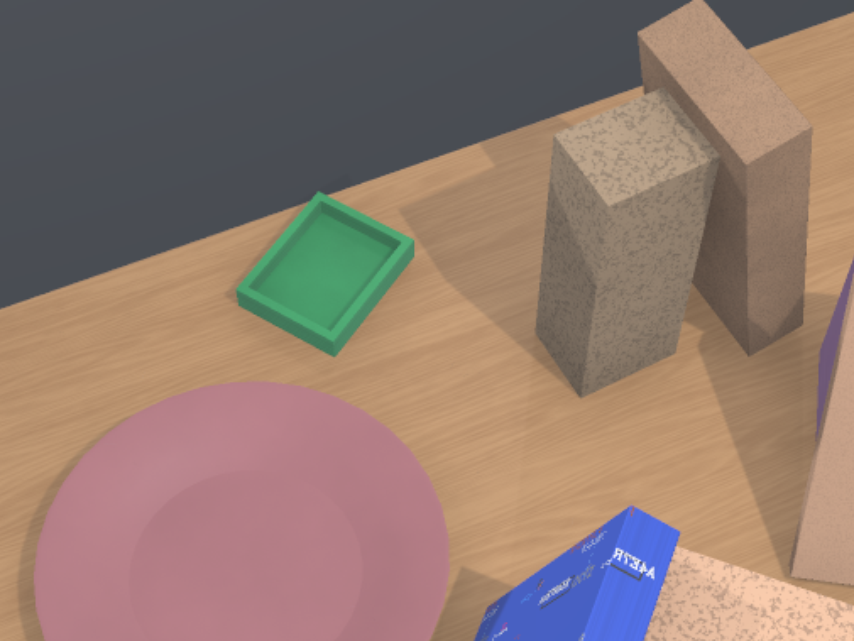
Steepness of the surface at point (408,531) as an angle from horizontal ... 25 deg
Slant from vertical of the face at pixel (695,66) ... 79 deg
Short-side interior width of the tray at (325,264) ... 6.1 cm
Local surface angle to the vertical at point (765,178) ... 0 deg
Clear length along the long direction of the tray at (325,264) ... 7.9 cm
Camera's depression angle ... 56 deg
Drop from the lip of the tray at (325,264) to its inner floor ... 1.2 cm
